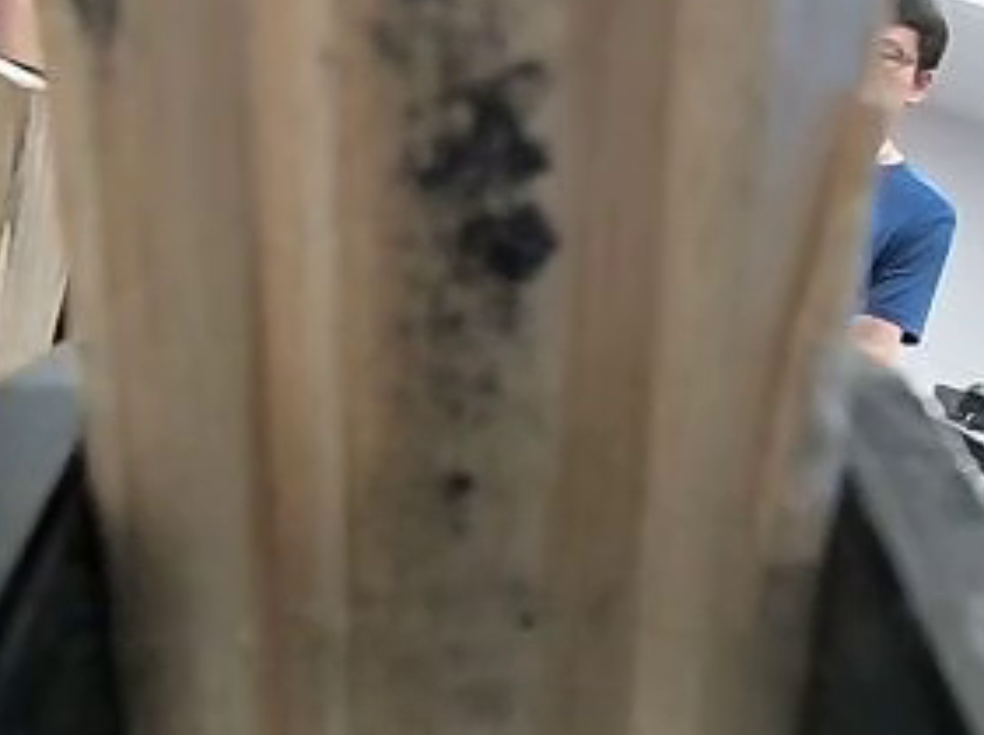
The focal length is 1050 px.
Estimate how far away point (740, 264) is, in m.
0.058
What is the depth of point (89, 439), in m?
0.067
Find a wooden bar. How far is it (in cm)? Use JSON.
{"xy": [460, 124], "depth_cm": 5.6}
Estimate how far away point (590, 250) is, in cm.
5.8
